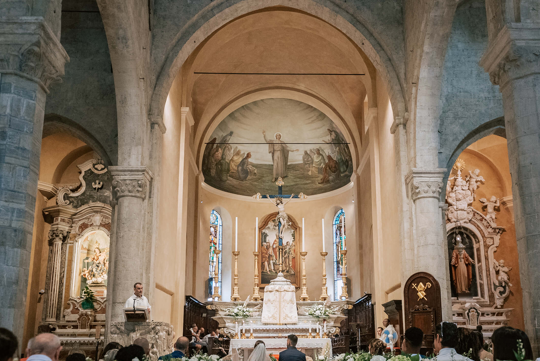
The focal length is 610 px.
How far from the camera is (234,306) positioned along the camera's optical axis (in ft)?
75.5

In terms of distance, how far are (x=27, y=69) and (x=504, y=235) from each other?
16.5m

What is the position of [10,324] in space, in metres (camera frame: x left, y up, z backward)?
(2.63, -1.46, -6.14)

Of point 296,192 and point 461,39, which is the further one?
point 296,192

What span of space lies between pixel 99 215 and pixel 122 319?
22.0 ft

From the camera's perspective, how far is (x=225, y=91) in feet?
71.6

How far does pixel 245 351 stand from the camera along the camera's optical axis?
1411 cm

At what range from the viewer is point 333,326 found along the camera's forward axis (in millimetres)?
20021

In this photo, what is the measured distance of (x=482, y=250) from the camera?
18881mm

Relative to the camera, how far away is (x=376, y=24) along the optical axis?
14122 mm

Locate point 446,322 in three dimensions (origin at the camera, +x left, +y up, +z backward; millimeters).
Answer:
(-1485, -1195, -5068)

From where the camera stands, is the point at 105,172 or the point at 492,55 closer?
the point at 492,55

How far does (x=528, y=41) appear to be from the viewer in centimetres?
719

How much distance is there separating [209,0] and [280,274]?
7.68 metres

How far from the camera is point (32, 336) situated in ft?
55.8

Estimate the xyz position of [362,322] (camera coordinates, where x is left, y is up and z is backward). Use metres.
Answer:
(-2.95, -4.53, -19.26)

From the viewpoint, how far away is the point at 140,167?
41.5ft

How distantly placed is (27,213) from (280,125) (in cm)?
1976

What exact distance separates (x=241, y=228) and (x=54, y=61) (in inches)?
755

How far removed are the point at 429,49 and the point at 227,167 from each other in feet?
47.8

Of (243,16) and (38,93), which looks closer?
(38,93)

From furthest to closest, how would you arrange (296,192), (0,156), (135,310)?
1. (296,192)
2. (135,310)
3. (0,156)

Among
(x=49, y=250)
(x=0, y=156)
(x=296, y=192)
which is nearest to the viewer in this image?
(x=0, y=156)
